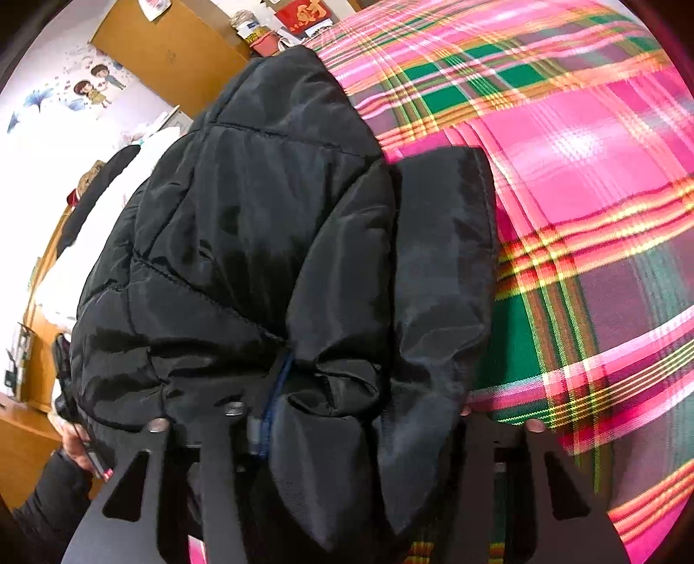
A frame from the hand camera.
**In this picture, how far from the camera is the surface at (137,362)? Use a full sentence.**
The picture puts the surface at (137,362) at a depth of 10.9 cm.

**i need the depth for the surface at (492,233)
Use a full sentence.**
In camera coordinates, the surface at (492,233) has a depth of 8.7 cm.

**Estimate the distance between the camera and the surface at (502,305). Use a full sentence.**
From where the picture was taken, the surface at (502,305) is about 10.3 cm away.

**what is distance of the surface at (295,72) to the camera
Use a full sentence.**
The camera is separated from the surface at (295,72) by 10.7 cm.

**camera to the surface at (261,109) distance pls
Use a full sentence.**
From the viewpoint of this photo, the surface at (261,109) is 10.5 cm away.

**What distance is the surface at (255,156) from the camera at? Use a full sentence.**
Looking through the camera, the surface at (255,156) is about 10.6 cm away.

